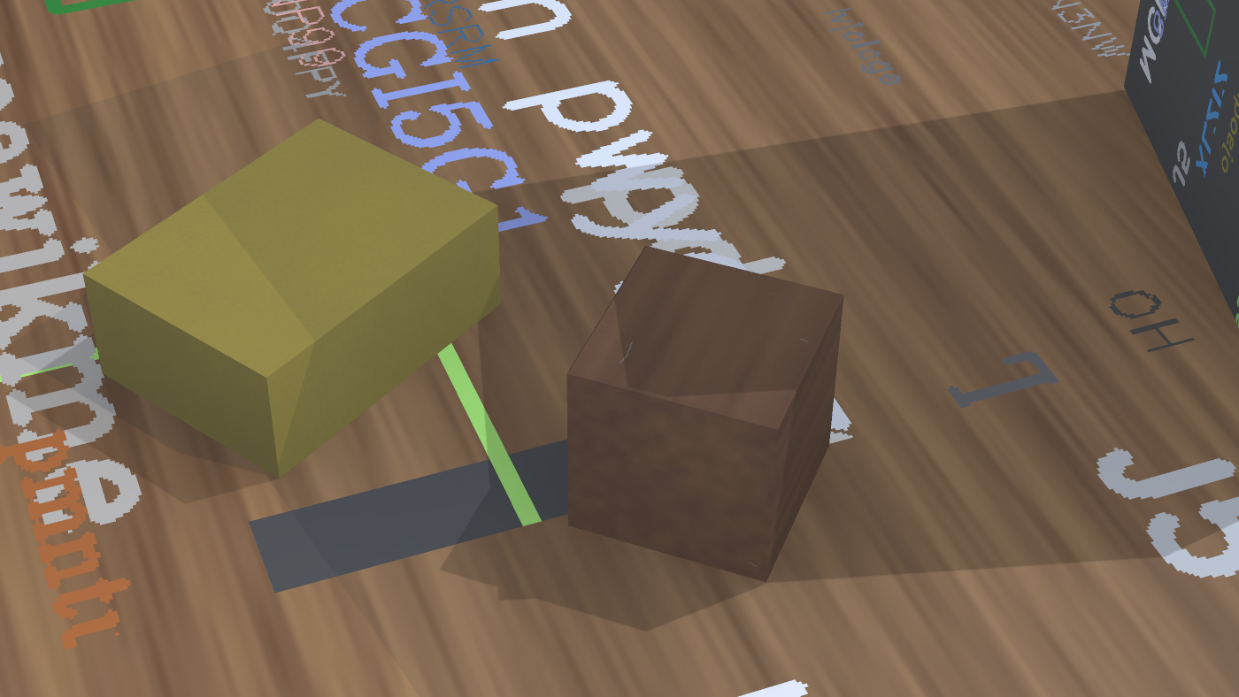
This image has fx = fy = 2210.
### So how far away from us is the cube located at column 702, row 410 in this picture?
29.9 cm

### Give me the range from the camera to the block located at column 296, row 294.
33.2 cm

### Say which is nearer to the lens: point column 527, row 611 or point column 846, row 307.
Point column 527, row 611

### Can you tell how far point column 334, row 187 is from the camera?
35.3 cm

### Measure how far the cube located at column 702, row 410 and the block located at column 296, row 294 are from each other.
7.0 cm

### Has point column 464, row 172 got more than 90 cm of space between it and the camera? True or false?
False

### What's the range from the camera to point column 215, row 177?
38.8 cm

